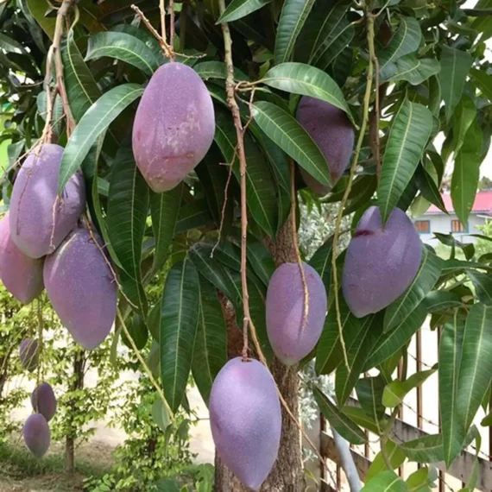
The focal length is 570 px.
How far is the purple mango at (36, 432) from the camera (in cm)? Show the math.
Opposite edges: (31, 413), (42, 456)
Physical size ≈ 6.1 cm
Size in pixels = √((42 - 31)² + (456 - 413)²) = 44 px
Distance = focal length × physical size / size in pixels = 570 × 6.1 / 44 = 79.0 cm
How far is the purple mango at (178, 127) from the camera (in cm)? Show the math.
Opposite edges: (193, 69), (152, 190)
Physical size ≈ 8.2 cm
Size in pixels = √((193 - 152)² + (190 - 69)²) = 128 px
Distance = focal length × physical size / size in pixels = 570 × 8.2 / 128 = 36.5 cm
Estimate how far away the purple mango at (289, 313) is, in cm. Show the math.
Opposite edges: (294, 262), (294, 365)
Physical size ≈ 7.8 cm
Size in pixels = 365 - 262 = 103 px
Distance = focal length × physical size / size in pixels = 570 × 7.8 / 103 = 43.2 cm
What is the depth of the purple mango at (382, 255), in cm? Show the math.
Opposite edges: (404, 211), (356, 317)
Physical size ≈ 9.5 cm
Size in pixels = √((404 - 356)² + (317 - 211)²) = 116 px
Distance = focal length × physical size / size in pixels = 570 × 9.5 / 116 = 46.7 cm
